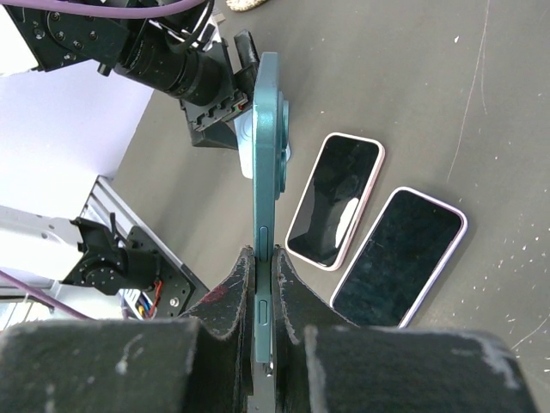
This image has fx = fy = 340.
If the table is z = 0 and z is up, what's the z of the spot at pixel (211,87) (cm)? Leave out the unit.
11.8
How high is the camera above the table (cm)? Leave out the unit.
34.7
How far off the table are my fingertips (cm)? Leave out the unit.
22.7
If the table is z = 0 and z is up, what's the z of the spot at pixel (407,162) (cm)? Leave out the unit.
0.0
